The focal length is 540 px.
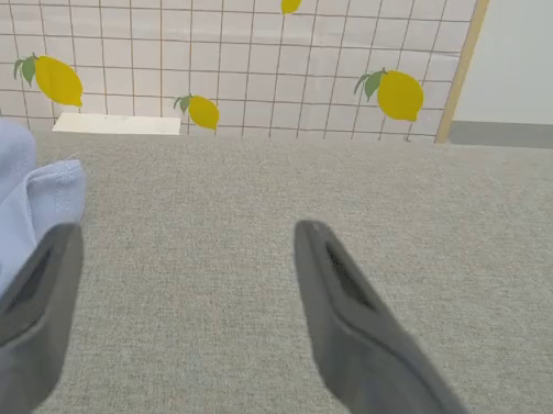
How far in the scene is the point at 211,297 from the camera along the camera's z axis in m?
0.275

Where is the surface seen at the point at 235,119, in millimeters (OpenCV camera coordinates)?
(-74, -162, 974)

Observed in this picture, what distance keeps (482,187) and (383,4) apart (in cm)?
57.2

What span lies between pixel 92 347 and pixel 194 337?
0.048m

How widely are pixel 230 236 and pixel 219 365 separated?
9.5 cm

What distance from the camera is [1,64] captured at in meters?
0.861

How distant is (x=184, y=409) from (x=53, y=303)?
0.510ft

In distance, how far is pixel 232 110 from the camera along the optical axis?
3.158 ft

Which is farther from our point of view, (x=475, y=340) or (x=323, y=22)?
(x=323, y=22)

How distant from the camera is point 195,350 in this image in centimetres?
24.6

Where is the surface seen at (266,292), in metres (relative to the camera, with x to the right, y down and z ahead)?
(-0.005, 0.044, 0.283)

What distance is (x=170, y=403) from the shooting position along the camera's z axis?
22.2 cm

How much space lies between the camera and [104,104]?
3.046 ft

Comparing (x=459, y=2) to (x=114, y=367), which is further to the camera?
(x=459, y=2)

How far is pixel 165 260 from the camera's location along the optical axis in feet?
0.962

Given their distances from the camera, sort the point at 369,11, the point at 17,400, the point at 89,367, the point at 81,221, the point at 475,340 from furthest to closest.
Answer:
the point at 369,11, the point at 81,221, the point at 475,340, the point at 89,367, the point at 17,400

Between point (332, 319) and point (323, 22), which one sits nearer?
point (332, 319)

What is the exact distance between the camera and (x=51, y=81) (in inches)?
35.10

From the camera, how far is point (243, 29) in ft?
2.900

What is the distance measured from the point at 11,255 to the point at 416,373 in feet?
0.743

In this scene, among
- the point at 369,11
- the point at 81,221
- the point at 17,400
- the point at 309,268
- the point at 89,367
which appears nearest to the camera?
the point at 17,400

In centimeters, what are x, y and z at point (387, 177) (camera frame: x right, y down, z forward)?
(7.7, -2.2, 40.6)

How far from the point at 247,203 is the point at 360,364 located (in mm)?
275
